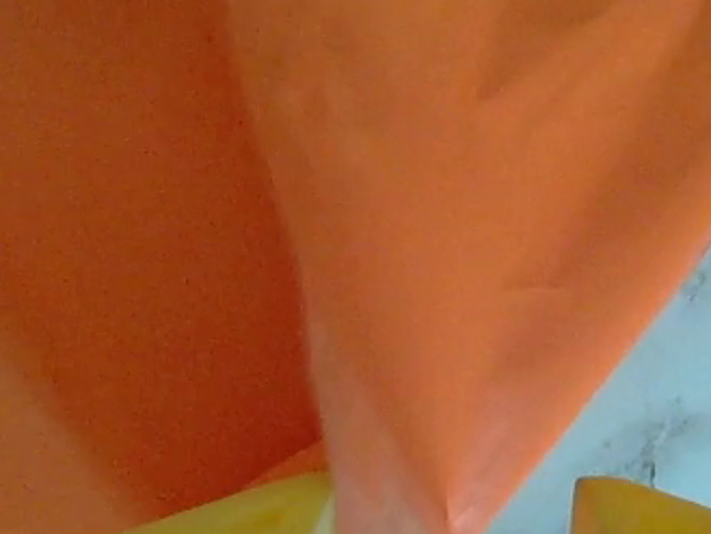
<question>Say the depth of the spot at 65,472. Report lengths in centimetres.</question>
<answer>About 18 centimetres.</answer>
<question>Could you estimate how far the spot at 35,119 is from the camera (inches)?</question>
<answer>Looks like 6 inches.</answer>
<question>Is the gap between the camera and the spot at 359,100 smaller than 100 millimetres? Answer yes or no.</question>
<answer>No</answer>
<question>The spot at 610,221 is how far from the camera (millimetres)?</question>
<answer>The depth is 200 millimetres.</answer>
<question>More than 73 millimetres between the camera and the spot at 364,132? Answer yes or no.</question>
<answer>Yes</answer>
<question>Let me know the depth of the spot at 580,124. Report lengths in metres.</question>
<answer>The camera is 0.19 metres from the spot at 580,124.</answer>
